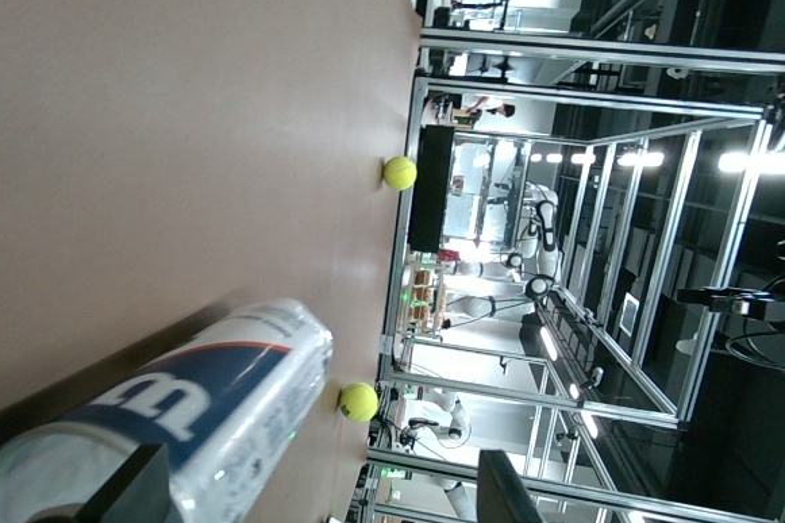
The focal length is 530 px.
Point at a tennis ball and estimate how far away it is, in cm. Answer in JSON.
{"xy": [360, 402], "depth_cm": 88.0}
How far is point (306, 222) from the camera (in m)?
0.508
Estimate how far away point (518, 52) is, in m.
1.315
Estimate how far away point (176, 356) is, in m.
0.220
